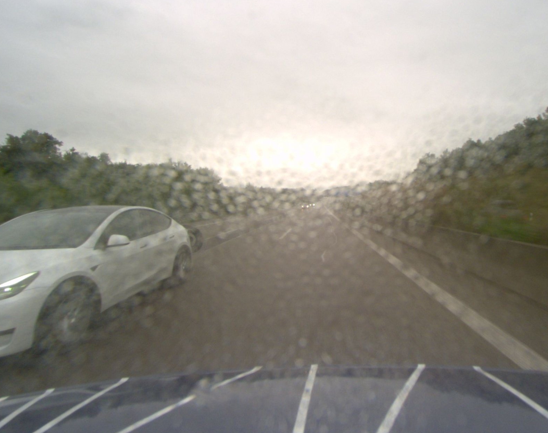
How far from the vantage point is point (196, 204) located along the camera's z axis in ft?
146

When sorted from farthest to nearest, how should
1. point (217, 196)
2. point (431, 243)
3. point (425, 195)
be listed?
point (217, 196)
point (425, 195)
point (431, 243)

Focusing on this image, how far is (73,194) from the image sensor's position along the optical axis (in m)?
23.5

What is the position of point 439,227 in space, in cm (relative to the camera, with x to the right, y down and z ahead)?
(505, 33, 902)

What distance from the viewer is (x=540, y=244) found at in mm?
5081

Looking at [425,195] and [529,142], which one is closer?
[425,195]

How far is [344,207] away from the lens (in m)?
40.3

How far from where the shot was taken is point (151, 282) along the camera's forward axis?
18.1 feet

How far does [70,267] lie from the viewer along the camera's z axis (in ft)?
13.5

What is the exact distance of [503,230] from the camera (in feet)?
19.4

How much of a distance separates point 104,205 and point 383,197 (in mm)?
21109

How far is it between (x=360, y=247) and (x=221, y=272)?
528 centimetres

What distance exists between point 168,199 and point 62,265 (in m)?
35.1

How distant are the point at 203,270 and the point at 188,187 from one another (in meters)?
33.4

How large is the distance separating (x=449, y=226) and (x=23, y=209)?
22127 millimetres

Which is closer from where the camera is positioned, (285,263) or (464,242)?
(464,242)

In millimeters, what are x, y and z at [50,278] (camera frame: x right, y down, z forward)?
(-2389, 668, 3839)

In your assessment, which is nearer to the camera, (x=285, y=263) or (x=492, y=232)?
(x=492, y=232)

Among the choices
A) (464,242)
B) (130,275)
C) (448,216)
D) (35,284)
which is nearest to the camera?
(35,284)

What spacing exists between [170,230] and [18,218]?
623 inches

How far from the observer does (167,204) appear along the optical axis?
35478 mm

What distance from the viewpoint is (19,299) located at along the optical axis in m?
3.53

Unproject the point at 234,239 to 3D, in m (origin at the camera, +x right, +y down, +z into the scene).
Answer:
(-1.78, 1.10, 15.73)
